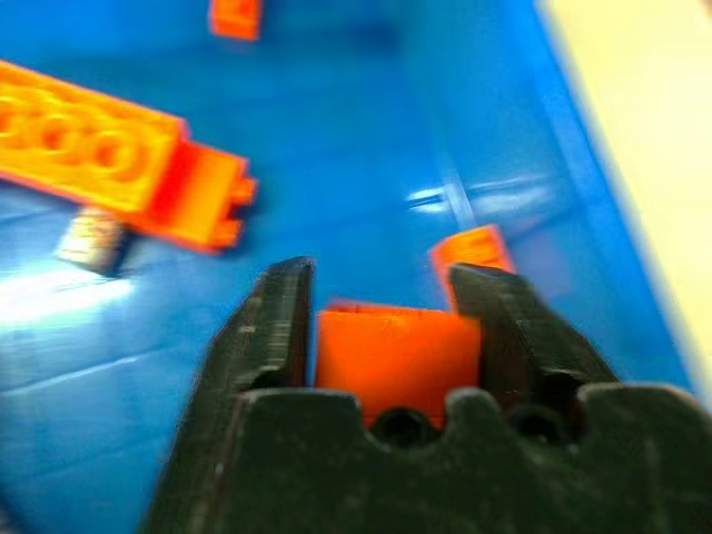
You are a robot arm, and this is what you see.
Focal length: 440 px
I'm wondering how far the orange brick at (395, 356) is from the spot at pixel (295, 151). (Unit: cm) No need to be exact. 11 centimetres
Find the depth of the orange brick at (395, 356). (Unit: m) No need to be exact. 0.08 metres
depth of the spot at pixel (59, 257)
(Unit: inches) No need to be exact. 6 inches
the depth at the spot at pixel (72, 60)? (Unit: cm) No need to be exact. 16 centimetres
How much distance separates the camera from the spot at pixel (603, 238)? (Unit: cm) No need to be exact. 11 centimetres
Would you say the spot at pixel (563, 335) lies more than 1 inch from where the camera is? yep
